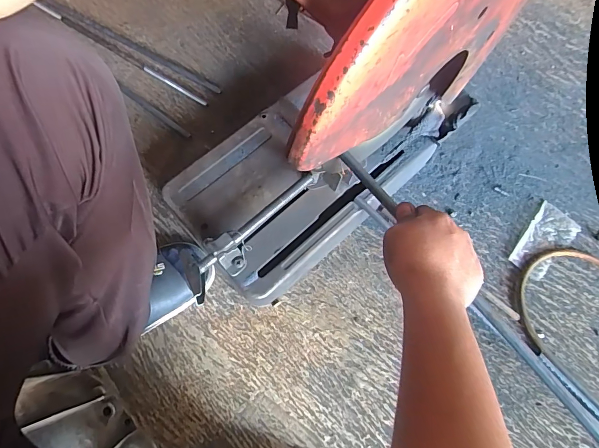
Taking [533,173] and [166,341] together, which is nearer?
[166,341]

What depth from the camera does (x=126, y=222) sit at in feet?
1.349

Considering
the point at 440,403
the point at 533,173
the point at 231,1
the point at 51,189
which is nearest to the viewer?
the point at 440,403

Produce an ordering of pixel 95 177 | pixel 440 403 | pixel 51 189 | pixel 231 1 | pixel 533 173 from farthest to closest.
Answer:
pixel 231 1, pixel 533 173, pixel 95 177, pixel 51 189, pixel 440 403

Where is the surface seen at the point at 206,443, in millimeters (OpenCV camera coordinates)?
(-141, 333, 566)

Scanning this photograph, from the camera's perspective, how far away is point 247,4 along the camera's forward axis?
818mm

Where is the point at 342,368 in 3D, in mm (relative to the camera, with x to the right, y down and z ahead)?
(70, 233, 606)

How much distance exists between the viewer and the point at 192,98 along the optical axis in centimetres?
74.3

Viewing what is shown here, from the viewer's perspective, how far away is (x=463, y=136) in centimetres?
74.6

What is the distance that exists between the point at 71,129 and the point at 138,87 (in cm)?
52.5

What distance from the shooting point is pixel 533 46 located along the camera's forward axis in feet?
2.661

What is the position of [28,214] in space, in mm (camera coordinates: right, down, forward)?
(-202, -7, 279)

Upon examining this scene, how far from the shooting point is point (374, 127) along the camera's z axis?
1.101 ft

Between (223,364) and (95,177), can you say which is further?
(223,364)

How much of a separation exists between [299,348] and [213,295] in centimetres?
16.8

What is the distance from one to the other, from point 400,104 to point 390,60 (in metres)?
0.083

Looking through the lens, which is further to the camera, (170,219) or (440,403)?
(170,219)

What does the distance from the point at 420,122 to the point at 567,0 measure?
58.9cm

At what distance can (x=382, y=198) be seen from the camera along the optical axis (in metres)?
0.395

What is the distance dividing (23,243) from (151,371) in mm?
381

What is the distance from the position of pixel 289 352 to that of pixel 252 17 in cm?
69.2

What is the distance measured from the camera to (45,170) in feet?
0.907

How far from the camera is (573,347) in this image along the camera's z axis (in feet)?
2.039
